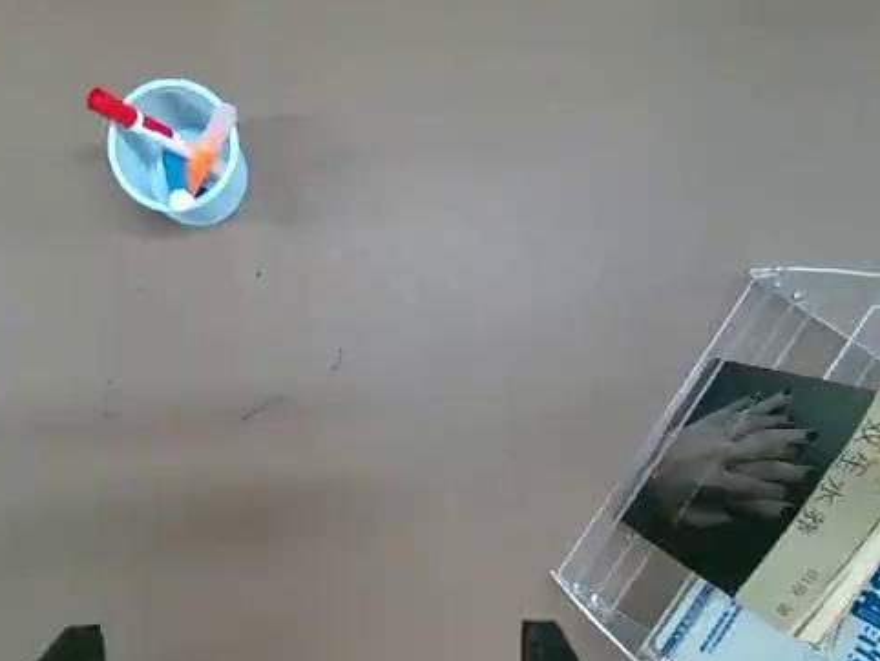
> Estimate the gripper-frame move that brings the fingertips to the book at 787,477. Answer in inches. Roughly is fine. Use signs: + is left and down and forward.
-12, 2, 12
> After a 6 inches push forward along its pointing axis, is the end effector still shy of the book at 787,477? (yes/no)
yes
